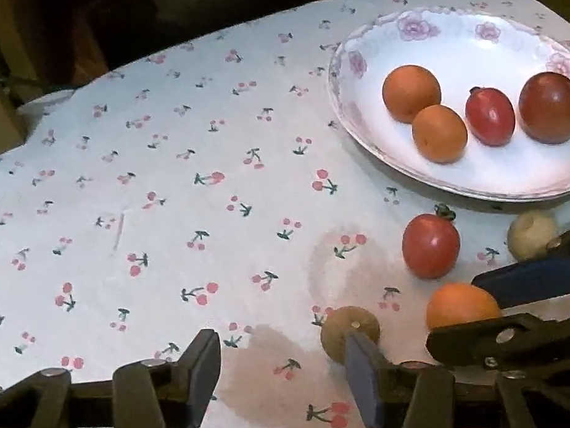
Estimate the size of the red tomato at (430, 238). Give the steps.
Real span ≈ 3.1 cm
Edge pixels: (430, 214), (430, 280)
Span in pixels = 280 - 214 = 66 px
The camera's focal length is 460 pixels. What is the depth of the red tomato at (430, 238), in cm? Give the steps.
Depth = focal length × real span / span in pixels = 460 × 3.1 / 66 = 21.6 cm
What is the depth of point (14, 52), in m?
0.306
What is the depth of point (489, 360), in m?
0.144
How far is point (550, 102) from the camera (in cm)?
22.3
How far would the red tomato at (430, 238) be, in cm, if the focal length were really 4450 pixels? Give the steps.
Depth = focal length × real span / span in pixels = 4450 × 3.1 / 66 = 209.0 cm
